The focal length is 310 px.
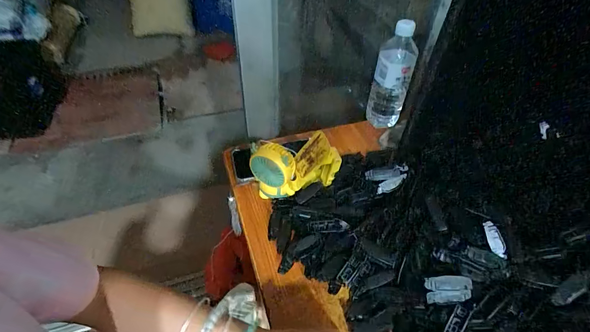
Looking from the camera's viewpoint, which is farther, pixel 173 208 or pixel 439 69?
pixel 173 208

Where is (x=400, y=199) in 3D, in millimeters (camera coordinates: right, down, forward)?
(148, 47, 433)

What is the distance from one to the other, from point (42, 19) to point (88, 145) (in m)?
0.873

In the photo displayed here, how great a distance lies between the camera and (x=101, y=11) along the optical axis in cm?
209.6

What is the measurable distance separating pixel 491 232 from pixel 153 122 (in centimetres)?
162.8

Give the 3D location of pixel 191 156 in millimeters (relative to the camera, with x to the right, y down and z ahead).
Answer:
(-509, -48, 1505)

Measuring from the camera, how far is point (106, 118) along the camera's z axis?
5.461 ft

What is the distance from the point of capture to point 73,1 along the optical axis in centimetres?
205.3

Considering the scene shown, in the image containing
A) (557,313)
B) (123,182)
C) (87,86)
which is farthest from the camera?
(87,86)

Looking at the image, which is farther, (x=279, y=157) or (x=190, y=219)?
(x=190, y=219)

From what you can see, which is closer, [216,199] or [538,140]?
[538,140]

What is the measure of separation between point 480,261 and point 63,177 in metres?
1.606

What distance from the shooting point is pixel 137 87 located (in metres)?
1.699

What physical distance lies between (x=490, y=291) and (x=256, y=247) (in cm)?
30.0

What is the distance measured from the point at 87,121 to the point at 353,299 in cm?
178.0

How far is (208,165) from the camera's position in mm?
1459

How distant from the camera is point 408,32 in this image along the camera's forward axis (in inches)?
21.47

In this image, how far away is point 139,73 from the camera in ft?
5.902

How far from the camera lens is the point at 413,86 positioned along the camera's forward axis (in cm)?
59.2

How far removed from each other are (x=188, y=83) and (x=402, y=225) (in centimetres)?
166.9

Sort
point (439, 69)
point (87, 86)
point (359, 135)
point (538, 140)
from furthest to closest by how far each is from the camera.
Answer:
point (87, 86) > point (359, 135) > point (439, 69) > point (538, 140)

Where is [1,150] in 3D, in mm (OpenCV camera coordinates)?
(-1349, -69, 1412)

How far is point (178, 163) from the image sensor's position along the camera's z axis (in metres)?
1.483
